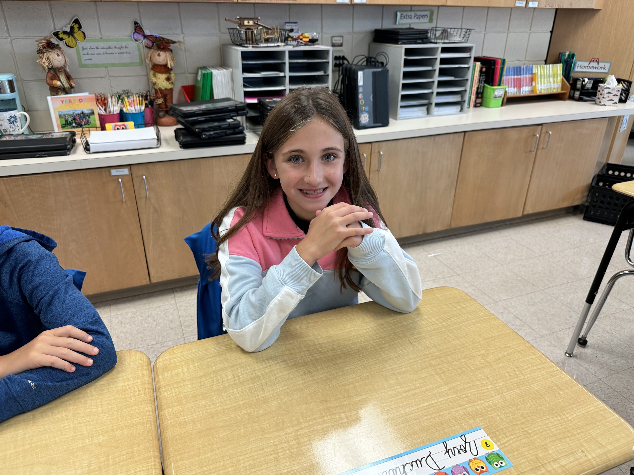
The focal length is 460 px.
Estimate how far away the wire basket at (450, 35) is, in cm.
310.9
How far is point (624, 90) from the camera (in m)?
3.36
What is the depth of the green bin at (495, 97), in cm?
321.1
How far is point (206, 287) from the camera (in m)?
1.26
